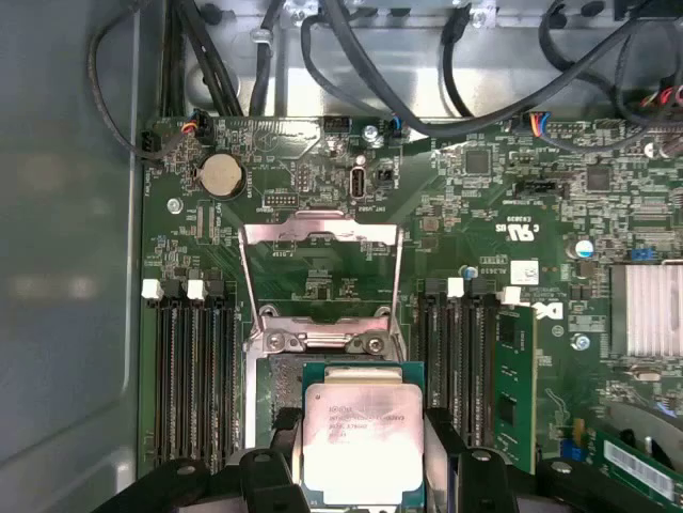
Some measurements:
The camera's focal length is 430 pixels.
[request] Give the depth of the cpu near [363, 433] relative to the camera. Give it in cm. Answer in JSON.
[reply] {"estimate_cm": 15.2}
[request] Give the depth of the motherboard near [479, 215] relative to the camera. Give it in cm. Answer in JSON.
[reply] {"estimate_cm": 20.2}
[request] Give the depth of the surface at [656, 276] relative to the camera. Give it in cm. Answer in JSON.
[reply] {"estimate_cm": 19.2}
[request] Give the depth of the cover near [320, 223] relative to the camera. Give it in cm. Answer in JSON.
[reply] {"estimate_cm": 15.5}
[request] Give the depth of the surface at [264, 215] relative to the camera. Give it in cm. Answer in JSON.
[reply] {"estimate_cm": 20.4}
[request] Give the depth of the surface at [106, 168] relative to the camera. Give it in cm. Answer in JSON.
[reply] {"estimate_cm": 18.0}
